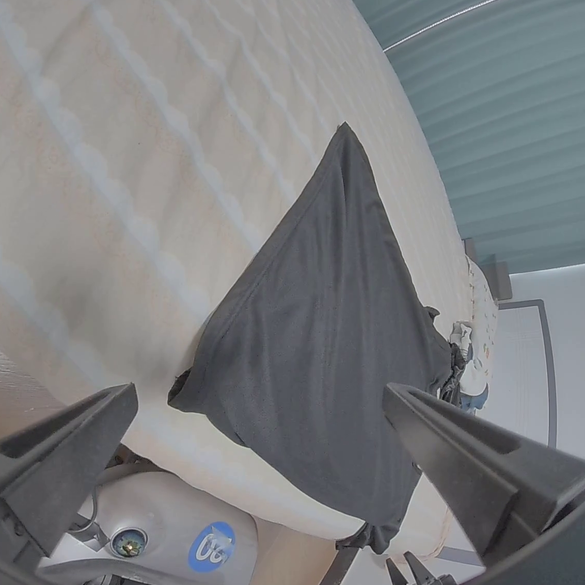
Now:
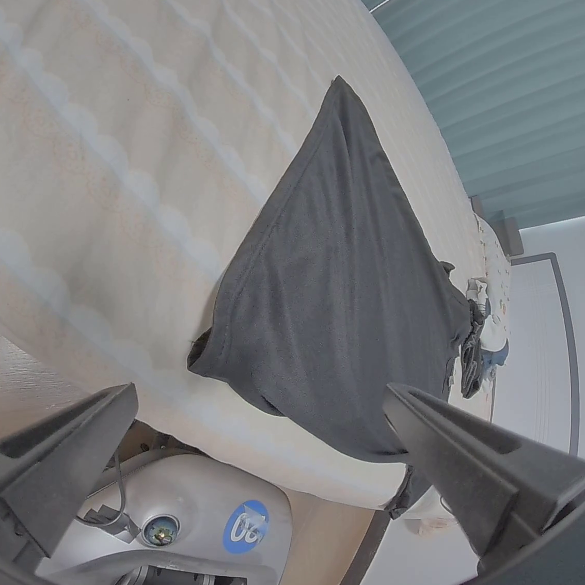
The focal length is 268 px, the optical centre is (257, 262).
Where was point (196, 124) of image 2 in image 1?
[202, 171]
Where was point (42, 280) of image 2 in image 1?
[44, 315]
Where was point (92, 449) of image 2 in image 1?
on the gripper
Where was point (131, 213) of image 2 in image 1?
[132, 258]
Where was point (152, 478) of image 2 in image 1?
[125, 491]
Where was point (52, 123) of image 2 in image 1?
[65, 163]
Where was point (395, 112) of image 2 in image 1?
[397, 156]
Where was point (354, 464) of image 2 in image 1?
[314, 504]
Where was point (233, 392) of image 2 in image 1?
[212, 427]
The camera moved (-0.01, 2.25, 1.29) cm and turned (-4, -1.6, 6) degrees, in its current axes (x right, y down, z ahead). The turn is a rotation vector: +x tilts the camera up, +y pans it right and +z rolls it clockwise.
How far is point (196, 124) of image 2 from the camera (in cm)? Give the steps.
In image 1: (202, 171)
Lens distortion: too large to triangulate
Estimated depth ~ 18.4 cm
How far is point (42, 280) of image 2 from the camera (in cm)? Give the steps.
In image 1: (44, 315)
Lens distortion: too large to triangulate
Estimated depth ~ 11.3 cm
